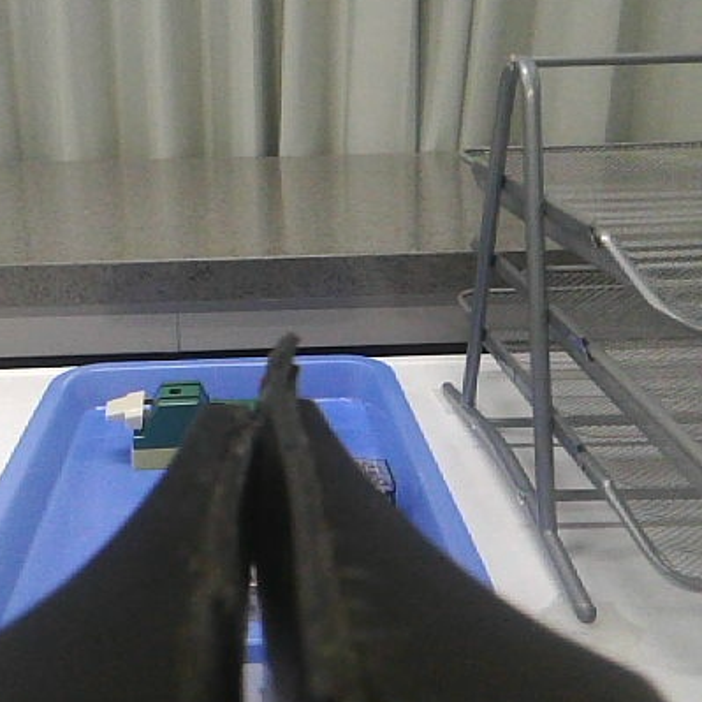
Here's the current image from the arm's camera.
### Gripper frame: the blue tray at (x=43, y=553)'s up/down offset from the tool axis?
I'd say 9.7 in down.

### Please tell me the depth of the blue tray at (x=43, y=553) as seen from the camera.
18.9 in from the camera.

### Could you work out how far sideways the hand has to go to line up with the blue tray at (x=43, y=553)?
4.4 in to the left, approximately.

